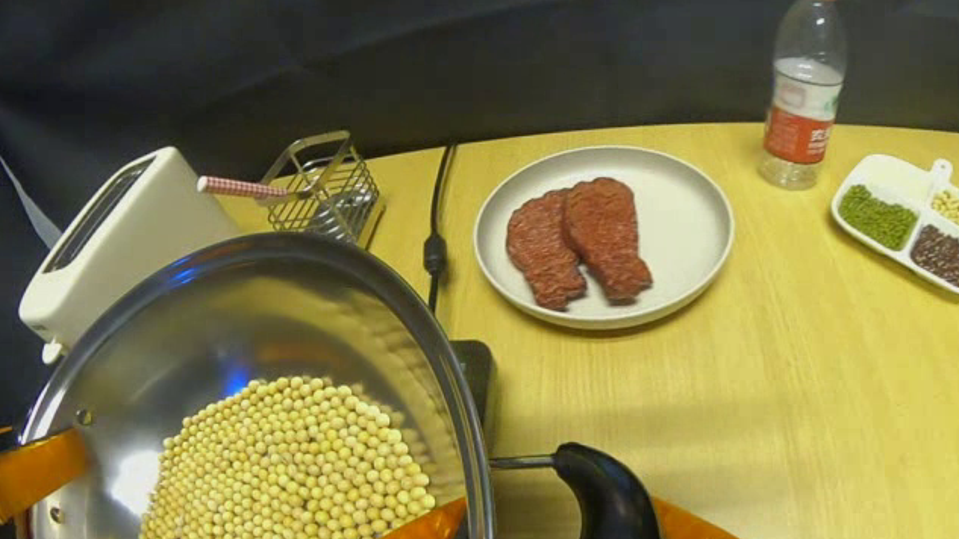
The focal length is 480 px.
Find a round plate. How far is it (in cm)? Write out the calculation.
Pixel: (684, 209)
Edge pixels: (474, 237), (732, 237)
Apparent size = 732 - 474 = 258 px
Actual size ≈ 20.6 cm
Distance from the camera = focal length · actual size / apparent size = 480 · 20.6 / 258 = 38.3 cm
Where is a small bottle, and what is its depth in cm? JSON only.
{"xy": [811, 47], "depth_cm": 29.2}
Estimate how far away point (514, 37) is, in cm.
41.0
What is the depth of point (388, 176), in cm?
50.3
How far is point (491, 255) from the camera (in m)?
0.38
